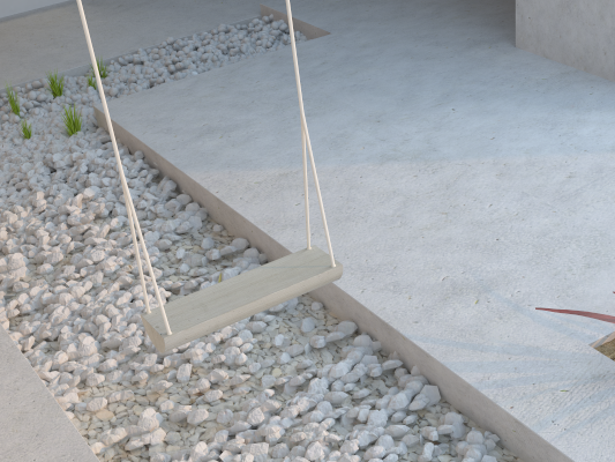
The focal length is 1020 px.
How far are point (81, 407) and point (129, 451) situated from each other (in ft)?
0.82

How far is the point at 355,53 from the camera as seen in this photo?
465 centimetres

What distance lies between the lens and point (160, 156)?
3.91m

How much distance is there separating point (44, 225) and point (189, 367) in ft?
3.65

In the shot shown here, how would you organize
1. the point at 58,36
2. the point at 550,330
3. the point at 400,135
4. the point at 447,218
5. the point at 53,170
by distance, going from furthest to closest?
the point at 58,36, the point at 53,170, the point at 400,135, the point at 447,218, the point at 550,330

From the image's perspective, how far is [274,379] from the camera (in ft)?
9.05

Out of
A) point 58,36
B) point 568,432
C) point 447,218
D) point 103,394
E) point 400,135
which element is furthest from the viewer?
point 58,36

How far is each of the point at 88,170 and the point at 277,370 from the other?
5.25ft

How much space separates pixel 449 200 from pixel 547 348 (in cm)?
88

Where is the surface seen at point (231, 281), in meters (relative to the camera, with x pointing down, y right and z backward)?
(0.12, -0.18, -2.39)

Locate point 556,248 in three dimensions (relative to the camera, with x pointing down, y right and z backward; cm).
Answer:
(5, 73, -298)

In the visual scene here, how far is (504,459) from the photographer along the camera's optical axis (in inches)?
93.3

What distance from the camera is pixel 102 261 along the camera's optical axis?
3.38m

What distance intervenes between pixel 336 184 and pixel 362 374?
3.24 feet

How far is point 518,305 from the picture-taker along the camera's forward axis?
108 inches

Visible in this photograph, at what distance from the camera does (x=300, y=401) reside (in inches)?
103

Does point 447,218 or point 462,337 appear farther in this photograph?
point 447,218

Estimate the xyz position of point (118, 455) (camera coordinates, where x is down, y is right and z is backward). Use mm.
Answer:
(568, -481, -2562)

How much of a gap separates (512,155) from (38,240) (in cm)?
167

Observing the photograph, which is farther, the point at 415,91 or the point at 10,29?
the point at 10,29

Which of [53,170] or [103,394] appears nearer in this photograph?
[103,394]

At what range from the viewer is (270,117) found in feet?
13.5

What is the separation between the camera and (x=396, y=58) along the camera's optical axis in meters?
4.54
